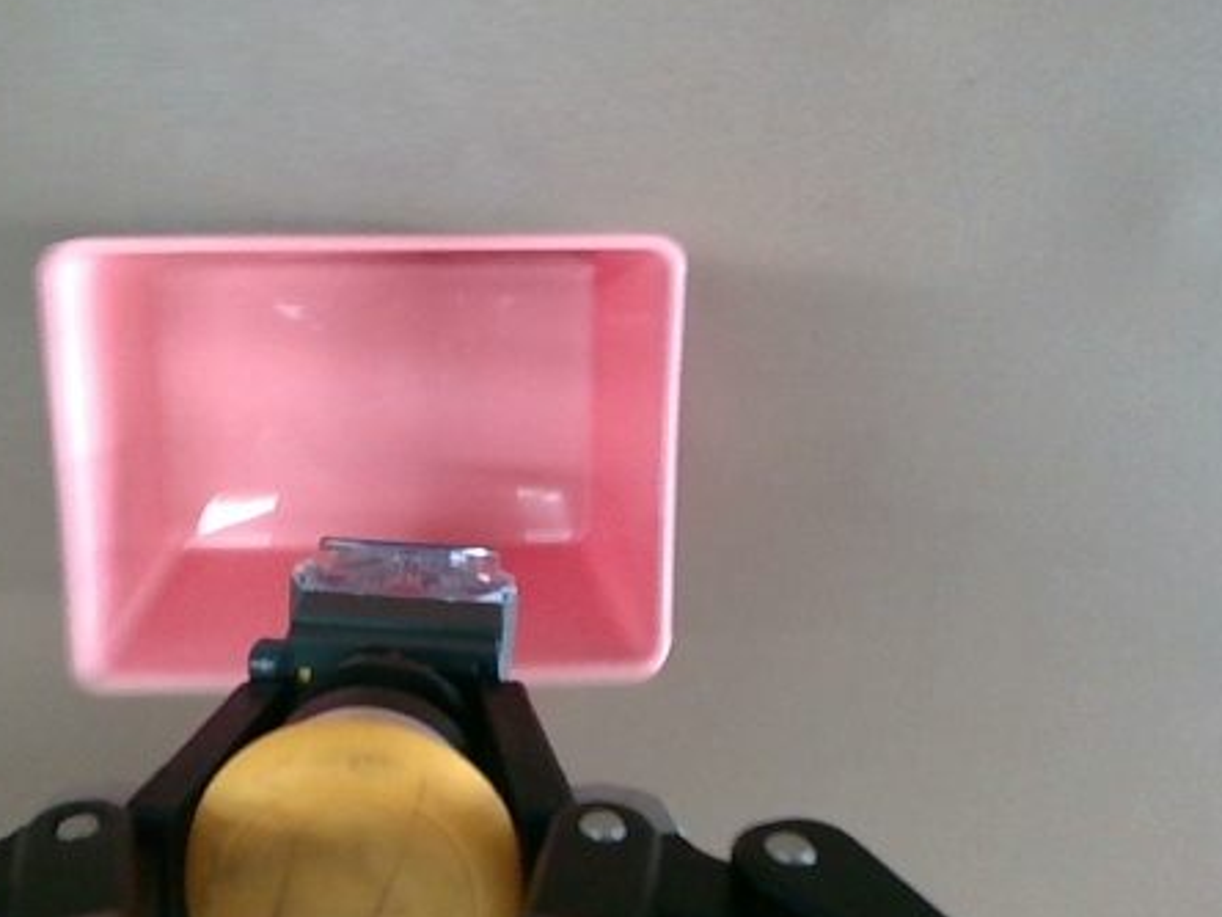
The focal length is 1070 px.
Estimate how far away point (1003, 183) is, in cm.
32.0
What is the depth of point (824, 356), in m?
0.327
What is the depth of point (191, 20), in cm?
29.8
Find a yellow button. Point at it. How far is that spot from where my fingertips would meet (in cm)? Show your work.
Where the fingertips would meet: at (385, 744), depth ≈ 16.4 cm
Yellow button: at (353, 860), depth ≈ 11.7 cm
Forward = object depth - fingertip depth = 11.7 - 16.4 = -4.7 cm
Right of the fingertips ≈ 0.0 cm
Down from the fingertips ≈ -0.4 cm
Distance = √(forward² + right² + down²) = √((-4.7)² + 0.0² + (-0.4)²) = 4.7 cm
